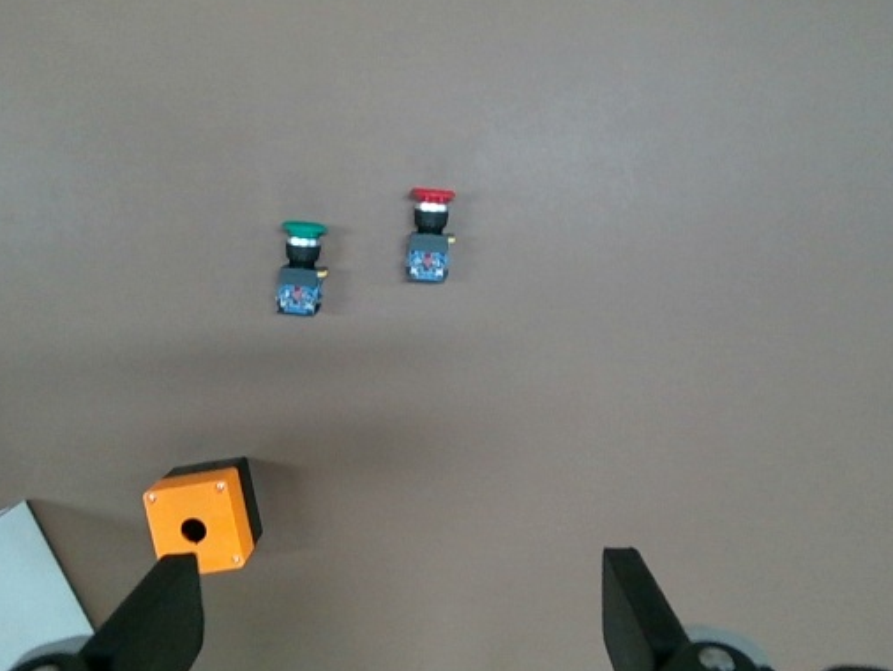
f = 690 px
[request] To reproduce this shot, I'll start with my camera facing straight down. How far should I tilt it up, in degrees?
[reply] 9
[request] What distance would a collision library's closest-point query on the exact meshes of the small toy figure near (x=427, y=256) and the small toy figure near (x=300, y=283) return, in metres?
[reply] 0.070
